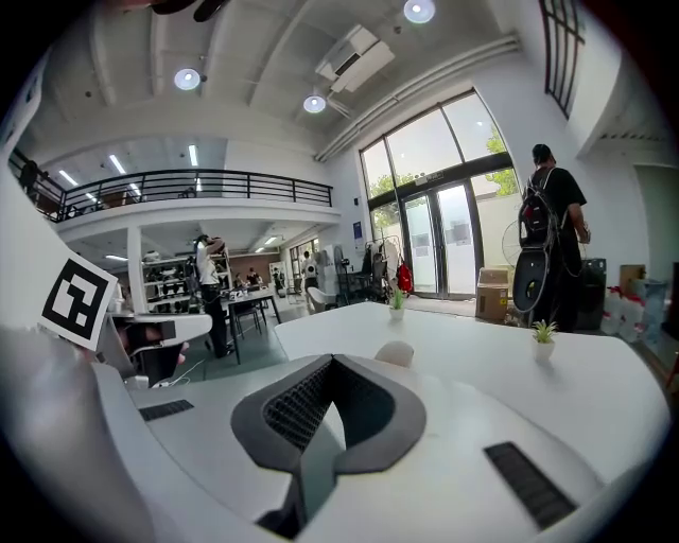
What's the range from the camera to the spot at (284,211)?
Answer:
356 centimeters.
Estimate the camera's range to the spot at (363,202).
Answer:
396 centimeters.
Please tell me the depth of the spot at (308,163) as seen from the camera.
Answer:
428 centimeters.
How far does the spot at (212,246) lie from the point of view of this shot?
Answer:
158 centimeters.
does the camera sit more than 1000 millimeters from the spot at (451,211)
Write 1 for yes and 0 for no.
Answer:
1
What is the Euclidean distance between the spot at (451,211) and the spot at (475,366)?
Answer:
344 centimeters.
